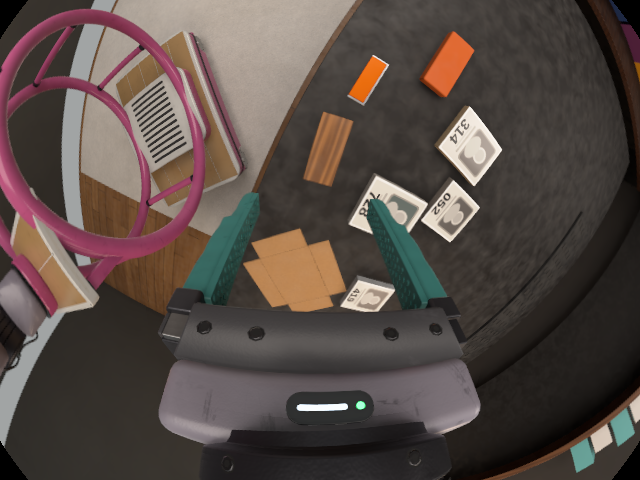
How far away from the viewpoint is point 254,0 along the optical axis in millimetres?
619

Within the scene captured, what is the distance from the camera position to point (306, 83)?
0.903m

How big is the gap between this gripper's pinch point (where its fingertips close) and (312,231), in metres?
0.351

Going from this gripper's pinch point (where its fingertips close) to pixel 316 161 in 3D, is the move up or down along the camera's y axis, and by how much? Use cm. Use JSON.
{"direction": "up", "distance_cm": 12.6}

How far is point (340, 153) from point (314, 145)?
0.052 meters

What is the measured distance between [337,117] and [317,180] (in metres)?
0.132

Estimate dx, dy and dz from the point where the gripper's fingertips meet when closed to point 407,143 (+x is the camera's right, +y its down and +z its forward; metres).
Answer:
(0.180, -0.168, 0.240)

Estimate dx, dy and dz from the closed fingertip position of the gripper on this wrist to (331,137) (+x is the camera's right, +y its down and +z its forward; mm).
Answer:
(26, -166, 231)

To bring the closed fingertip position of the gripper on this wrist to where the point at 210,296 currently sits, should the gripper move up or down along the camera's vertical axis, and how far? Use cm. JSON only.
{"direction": "down", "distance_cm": 4.7}

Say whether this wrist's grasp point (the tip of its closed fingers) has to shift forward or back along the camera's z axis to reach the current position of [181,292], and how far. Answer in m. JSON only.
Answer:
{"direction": "back", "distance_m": 0.094}

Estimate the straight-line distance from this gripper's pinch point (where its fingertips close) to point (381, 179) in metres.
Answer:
0.305

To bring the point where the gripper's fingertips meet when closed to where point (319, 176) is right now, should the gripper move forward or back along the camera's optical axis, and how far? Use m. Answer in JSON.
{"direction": "forward", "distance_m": 0.274}

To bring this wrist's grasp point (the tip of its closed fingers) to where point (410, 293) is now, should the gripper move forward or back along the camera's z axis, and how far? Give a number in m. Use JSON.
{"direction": "back", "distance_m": 0.073}

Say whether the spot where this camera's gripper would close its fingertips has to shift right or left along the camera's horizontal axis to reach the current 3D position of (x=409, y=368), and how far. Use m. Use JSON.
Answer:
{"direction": "right", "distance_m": 0.027}

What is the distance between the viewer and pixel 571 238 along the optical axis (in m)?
0.529

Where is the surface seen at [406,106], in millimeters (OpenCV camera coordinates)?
(166, -257, 364)

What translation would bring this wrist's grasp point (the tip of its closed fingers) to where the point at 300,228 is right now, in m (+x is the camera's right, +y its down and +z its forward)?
(-0.040, 0.000, 0.346)

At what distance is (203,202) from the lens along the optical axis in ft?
3.997

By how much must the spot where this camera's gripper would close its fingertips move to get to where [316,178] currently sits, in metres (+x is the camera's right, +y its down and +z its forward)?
(-0.003, -0.097, 0.276)

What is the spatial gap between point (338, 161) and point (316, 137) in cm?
6.4
